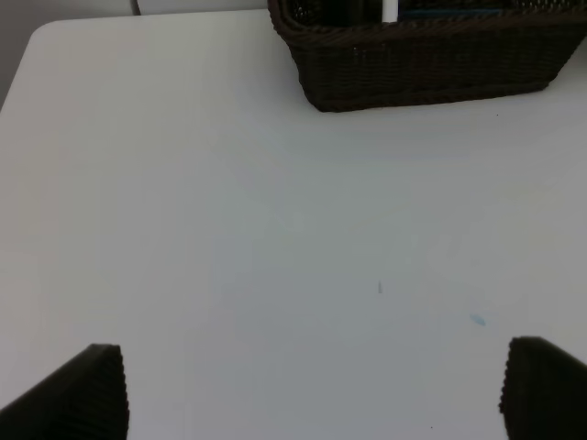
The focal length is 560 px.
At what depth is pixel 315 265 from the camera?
17.05 inches

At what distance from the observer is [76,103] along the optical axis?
1.788 feet

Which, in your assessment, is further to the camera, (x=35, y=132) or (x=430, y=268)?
(x=35, y=132)

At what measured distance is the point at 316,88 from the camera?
49.6cm

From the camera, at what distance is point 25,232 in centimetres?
46.0

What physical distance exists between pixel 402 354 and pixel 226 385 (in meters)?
0.123

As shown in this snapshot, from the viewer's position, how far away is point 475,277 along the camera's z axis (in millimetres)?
423

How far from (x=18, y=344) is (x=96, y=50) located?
1.066ft

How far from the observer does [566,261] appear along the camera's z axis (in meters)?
0.427

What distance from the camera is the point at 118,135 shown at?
1.703 ft

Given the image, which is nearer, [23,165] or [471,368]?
[471,368]

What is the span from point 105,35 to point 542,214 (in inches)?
18.55

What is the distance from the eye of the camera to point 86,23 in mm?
618

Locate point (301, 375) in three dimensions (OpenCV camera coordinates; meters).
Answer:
(0.006, 0.108, 0.383)

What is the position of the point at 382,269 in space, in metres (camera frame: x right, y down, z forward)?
(0.069, 0.039, 0.429)

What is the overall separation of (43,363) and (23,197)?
0.157 metres

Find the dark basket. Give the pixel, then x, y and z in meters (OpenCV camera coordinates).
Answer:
[422, 73], at (0.113, -0.126, 0.489)
